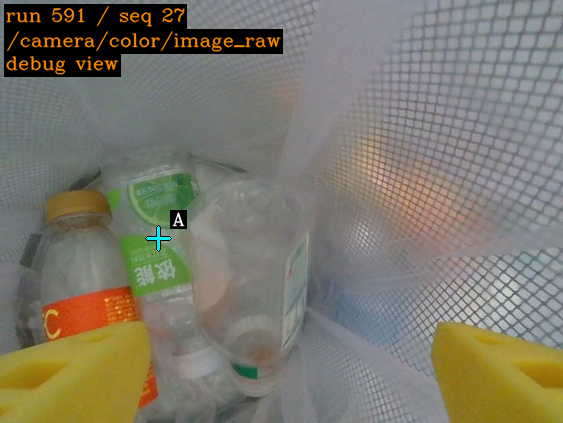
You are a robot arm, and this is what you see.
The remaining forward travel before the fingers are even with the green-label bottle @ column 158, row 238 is 0.125m.
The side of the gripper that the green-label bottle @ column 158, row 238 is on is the left.
